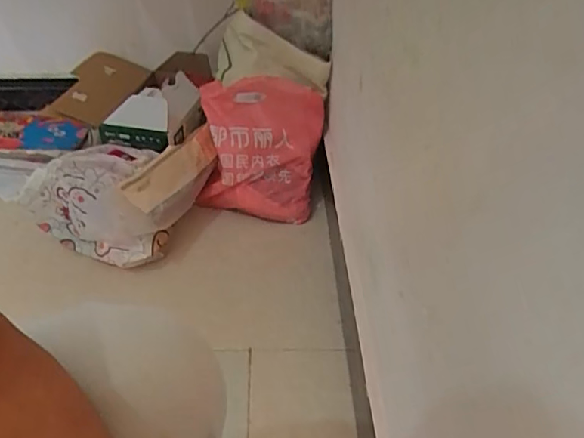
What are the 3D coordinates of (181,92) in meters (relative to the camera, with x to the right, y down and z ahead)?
(-0.244, -0.279, 1.092)

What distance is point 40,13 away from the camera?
103.8 cm

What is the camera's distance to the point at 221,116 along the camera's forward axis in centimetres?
99.6

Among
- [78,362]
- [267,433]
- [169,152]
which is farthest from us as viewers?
[169,152]

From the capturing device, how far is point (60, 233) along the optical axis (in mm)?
920

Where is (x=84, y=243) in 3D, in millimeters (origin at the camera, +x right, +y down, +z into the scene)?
(-392, 46, 923)

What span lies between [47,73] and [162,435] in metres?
1.10

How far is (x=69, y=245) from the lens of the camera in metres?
0.94

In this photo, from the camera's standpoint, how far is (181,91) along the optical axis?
1.09m

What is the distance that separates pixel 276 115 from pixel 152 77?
0.31 m

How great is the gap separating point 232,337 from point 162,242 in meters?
0.24

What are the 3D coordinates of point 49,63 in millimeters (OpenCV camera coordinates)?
(-566, -364, 1137)

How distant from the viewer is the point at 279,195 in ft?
3.41

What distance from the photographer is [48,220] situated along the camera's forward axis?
898mm

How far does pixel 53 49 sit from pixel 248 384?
870 mm

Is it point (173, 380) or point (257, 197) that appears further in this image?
point (257, 197)

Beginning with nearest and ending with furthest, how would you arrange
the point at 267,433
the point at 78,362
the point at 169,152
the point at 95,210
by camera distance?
the point at 78,362 → the point at 267,433 → the point at 95,210 → the point at 169,152

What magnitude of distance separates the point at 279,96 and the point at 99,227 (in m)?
0.43

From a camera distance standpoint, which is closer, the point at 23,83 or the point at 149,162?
the point at 149,162

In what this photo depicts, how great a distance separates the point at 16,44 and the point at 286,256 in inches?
30.72

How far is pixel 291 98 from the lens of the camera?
1.02m

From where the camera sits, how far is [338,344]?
84.0 centimetres

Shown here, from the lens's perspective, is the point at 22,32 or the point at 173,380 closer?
the point at 173,380
